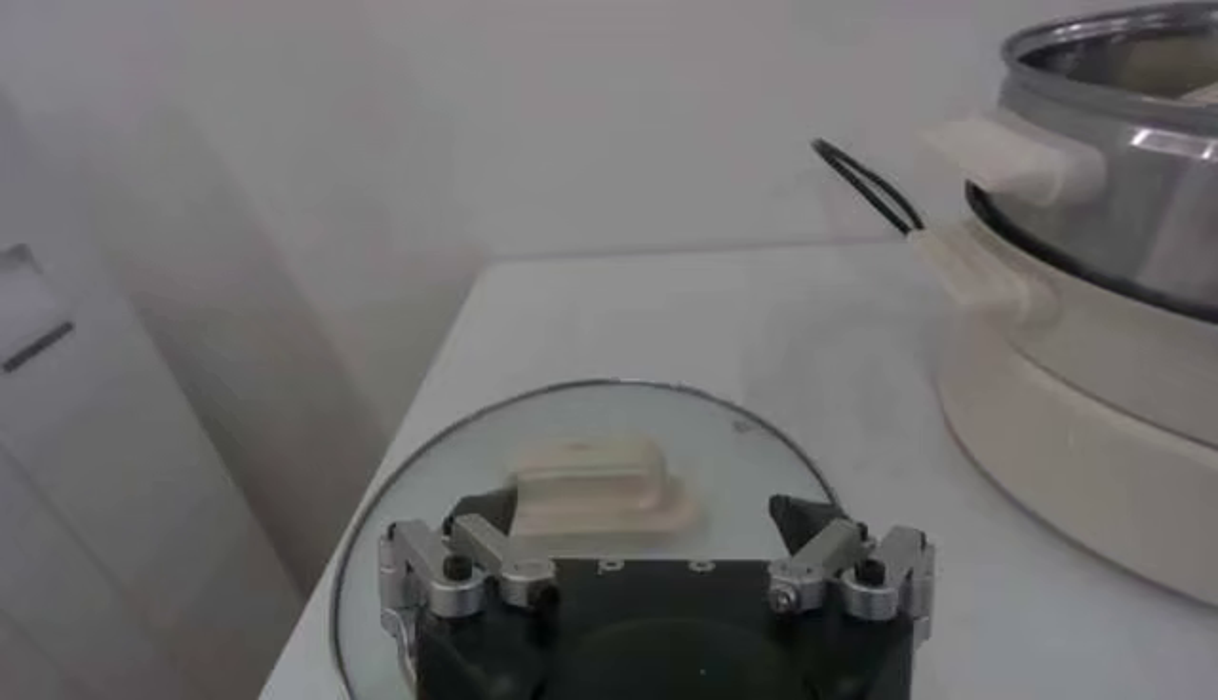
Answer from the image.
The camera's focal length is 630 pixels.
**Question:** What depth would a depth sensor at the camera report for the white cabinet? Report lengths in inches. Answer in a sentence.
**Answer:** It's roughly 20.5 in from the lens.

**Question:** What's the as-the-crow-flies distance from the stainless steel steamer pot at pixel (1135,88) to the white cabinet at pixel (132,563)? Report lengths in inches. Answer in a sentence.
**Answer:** They're about 31.9 in apart.

